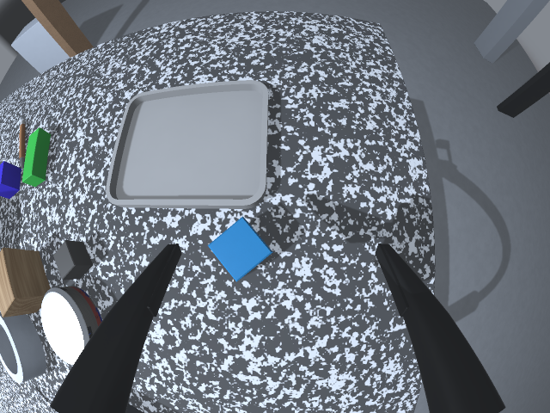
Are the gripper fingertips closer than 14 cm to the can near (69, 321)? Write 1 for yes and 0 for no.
0
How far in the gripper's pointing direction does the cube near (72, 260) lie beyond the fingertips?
2.6 cm
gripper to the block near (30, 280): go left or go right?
left
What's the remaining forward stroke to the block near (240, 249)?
3.9 cm
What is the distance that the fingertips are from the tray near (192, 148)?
14.7 cm
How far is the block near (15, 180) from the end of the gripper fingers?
41.9 cm
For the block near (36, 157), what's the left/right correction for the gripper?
left by 32.1 cm
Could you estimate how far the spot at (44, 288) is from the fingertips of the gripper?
29.3 cm
